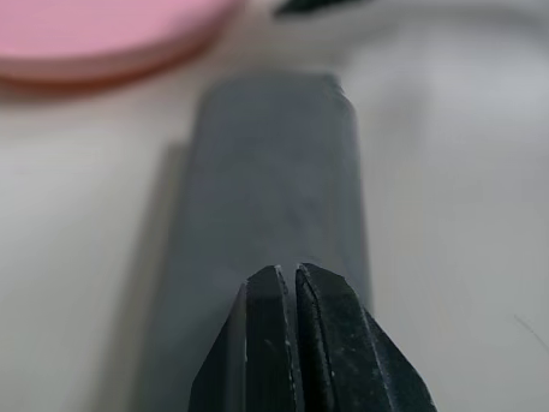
The range from the camera to the case @ (x=274, y=165) is 13.7 cm.
The range from the camera to the point at (x=236, y=96) is 15.7 cm.
The range from the camera to the point at (x=410, y=118) is 20.6 cm.
The range from the camera to the point at (x=347, y=119) is 15.7 cm.
